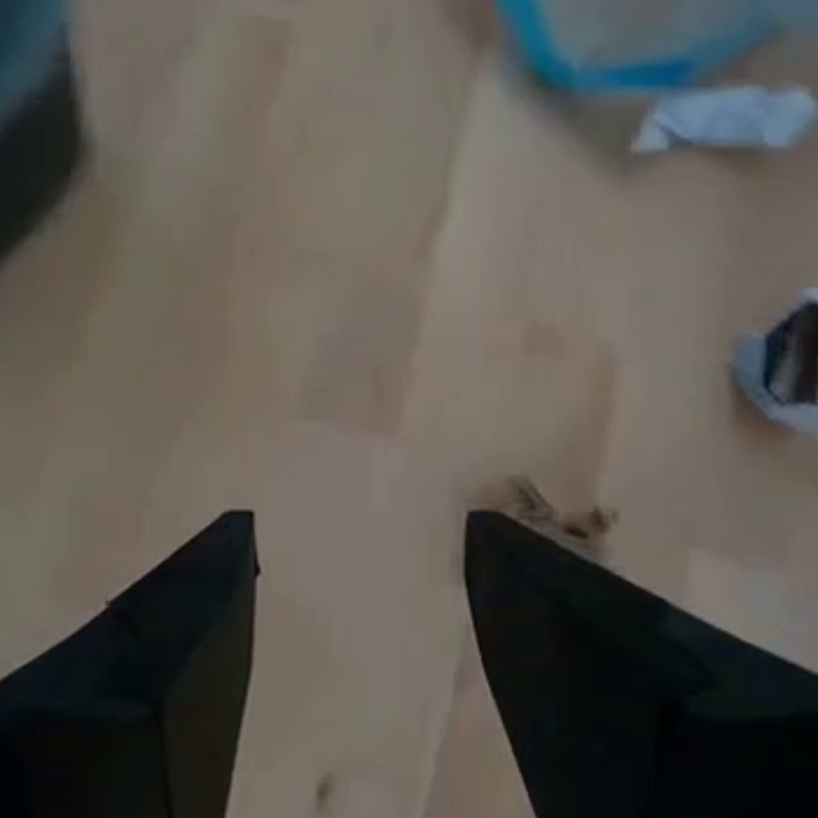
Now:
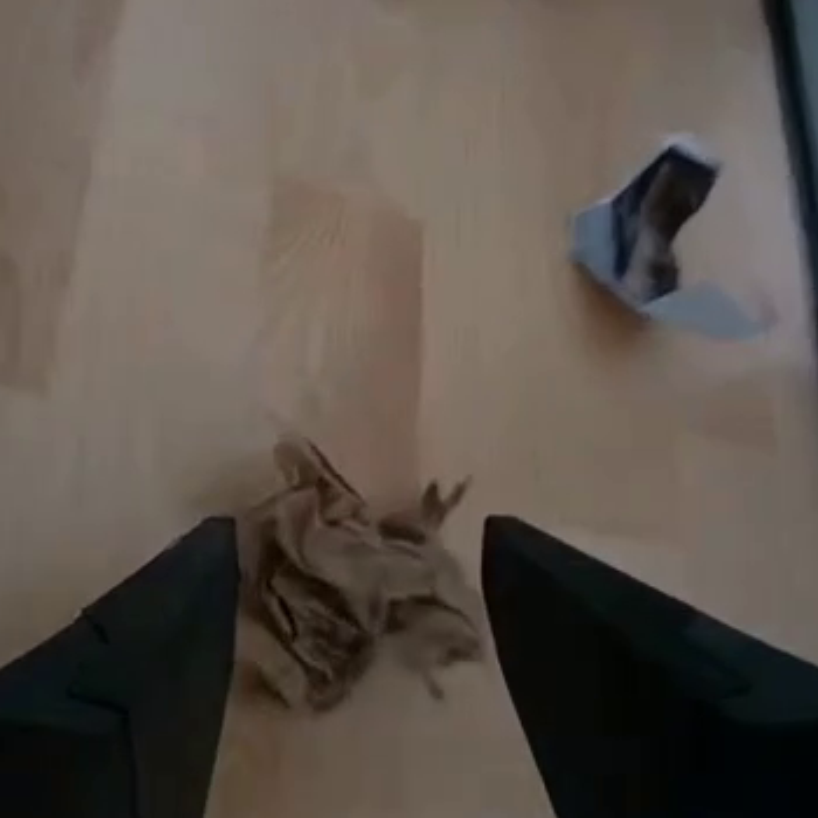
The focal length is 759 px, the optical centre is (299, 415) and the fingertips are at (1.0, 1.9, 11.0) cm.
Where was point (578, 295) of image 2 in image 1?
[731, 397]
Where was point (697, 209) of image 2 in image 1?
out of view
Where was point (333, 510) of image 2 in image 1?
[535, 513]
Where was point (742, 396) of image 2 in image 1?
out of view
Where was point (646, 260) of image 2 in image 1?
[790, 374]
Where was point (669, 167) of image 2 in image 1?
[811, 313]
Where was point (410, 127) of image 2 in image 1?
[620, 282]
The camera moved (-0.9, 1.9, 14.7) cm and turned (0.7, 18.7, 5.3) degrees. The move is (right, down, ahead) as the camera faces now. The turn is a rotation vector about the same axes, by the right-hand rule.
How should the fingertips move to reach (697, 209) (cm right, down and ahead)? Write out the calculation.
In image 1: out of view, so can't triangulate
Depth by eye ~ 22.8 cm
Right of the camera ~ 12.1 cm
Down from the camera ~ -6.3 cm
From the fingertips = (right, down, depth) - fingertips = (12.1, -6.3, 22.8) - (1.0, 1.9, 11.0) = (11.1, -8.2, 11.8) cm
If I closed now, would that point be between the fingertips? no
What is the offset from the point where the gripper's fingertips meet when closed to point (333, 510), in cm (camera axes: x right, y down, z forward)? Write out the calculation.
In image 1: (535, 513)
Lens distortion: too large to triangulate
Depth by eye ~ 16.1 cm
Right of the camera = (x - centre x) * depth / focal length = (333 - 299) * 16.1 / 759 = 0.7 cm
Down from the camera = (y - centre y) * depth / focal length = (510 - 415) * 16.1 / 759 = 2.0 cm
From the fingertips = (right, down, depth) - fingertips = (0.7, 2.0, 16.1) - (1.0, 1.9, 11.0) = (-0.3, 0.1, 5.1) cm
If I closed now, would that point be between the fingertips? no
